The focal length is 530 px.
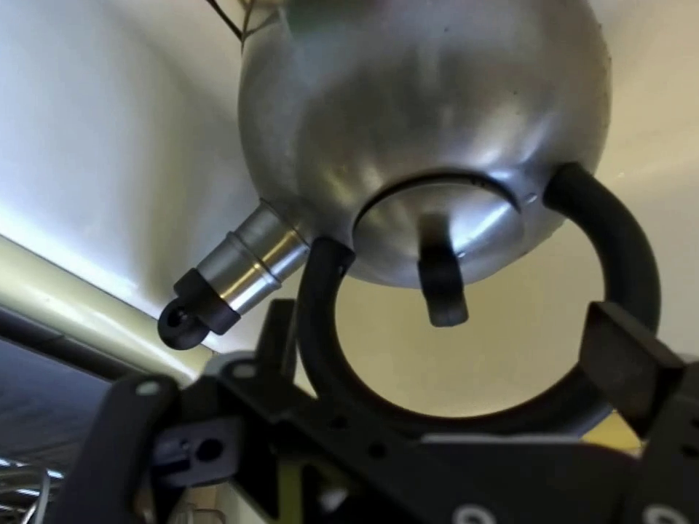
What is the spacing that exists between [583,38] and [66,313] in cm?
26.1

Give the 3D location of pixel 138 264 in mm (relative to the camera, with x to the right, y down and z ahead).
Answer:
(-108, 1, 271)

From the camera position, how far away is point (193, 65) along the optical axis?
32.0 centimetres

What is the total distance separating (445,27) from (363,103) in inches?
1.65

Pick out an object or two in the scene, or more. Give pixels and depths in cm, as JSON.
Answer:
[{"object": "arched black handle", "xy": [636, 255], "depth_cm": 19.7}, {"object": "black knob", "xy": [442, 292], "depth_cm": 21.8}]

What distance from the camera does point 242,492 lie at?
0.111 m

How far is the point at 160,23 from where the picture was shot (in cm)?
29.9

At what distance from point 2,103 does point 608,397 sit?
0.256 m

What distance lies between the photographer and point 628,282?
0.628 feet

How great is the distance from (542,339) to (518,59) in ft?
0.763

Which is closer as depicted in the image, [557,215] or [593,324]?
[593,324]

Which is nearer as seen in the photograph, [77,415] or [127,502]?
[127,502]

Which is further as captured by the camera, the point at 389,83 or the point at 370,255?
the point at 370,255

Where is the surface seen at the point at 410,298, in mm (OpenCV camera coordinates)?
(49, 30, 434)

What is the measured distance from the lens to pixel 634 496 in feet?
0.241

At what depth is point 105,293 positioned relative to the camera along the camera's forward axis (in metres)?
0.265

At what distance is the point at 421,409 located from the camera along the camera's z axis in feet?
1.324

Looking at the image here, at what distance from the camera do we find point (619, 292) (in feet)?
0.627
